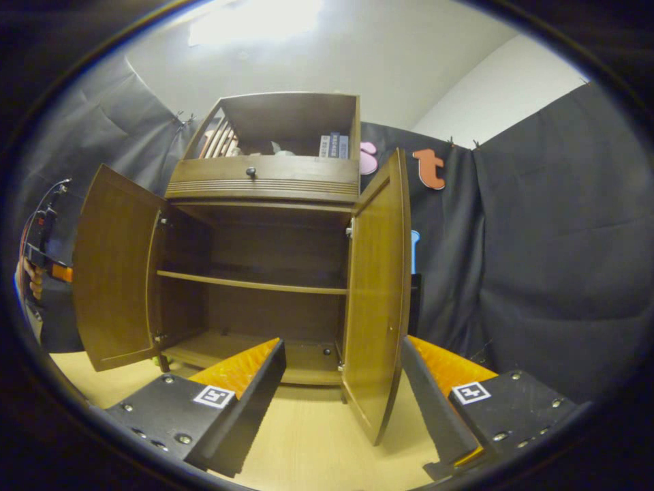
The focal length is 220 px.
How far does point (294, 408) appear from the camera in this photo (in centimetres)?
42.1

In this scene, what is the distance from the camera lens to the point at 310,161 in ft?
1.839

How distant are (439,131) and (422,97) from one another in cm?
65.9

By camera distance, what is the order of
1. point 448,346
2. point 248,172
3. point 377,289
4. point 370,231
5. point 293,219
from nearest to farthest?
1. point 377,289
2. point 370,231
3. point 248,172
4. point 293,219
5. point 448,346

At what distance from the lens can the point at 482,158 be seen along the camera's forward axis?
3.220 feet

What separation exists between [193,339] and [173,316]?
0.447 ft

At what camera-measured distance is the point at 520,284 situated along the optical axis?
2.136ft

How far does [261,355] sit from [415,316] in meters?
0.203

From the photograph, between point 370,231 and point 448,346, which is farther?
point 448,346

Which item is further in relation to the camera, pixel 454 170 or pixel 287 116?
pixel 454 170

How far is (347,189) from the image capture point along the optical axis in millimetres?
538

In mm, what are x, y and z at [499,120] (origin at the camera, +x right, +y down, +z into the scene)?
(1106, -956, 858)

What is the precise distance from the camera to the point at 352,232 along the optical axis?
502 mm

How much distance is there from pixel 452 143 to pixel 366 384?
148.7cm

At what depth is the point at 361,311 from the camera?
37.0cm

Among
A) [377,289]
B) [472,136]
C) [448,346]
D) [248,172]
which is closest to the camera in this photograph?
[377,289]

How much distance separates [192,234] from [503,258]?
130.1 cm

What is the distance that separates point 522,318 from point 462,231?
571 mm

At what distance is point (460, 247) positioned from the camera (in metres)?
0.921

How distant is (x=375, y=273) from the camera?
1.040 ft

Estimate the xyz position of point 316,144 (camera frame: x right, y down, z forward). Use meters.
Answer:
(-0.059, -0.569, 0.978)

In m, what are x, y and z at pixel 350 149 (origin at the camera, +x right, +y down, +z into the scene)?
(0.084, -0.412, 0.752)
